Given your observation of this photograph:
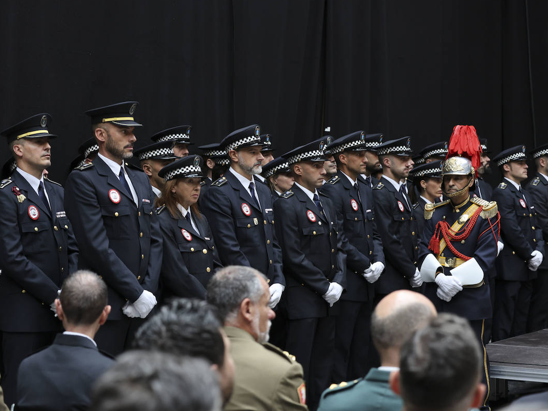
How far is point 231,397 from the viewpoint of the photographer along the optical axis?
2324 millimetres

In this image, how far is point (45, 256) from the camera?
4.35 meters

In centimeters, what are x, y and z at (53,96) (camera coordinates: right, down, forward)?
(-148, -73, 549)

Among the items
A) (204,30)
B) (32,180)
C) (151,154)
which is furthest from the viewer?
(204,30)

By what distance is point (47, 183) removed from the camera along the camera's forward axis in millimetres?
4625

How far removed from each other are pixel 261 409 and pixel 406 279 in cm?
430

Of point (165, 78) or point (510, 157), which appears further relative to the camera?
point (510, 157)

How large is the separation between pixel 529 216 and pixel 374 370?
6.28 meters

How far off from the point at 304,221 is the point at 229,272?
9.20ft

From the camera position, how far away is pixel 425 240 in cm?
587

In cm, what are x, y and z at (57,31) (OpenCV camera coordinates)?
(-146, -117, 553)

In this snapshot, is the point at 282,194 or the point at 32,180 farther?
the point at 282,194

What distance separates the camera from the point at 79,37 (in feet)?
18.6

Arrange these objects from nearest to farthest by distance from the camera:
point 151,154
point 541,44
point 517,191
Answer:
point 151,154
point 517,191
point 541,44

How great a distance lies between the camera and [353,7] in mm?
8217

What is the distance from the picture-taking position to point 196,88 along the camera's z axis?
652 cm

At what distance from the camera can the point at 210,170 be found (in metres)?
6.39

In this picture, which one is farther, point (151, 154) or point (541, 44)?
point (541, 44)

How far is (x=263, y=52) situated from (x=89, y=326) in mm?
4752

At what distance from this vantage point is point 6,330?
422 centimetres

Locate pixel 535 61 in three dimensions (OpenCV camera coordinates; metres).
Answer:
(3.37, -1.86, 10.72)

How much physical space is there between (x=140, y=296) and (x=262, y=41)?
347 centimetres

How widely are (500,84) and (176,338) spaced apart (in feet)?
30.7
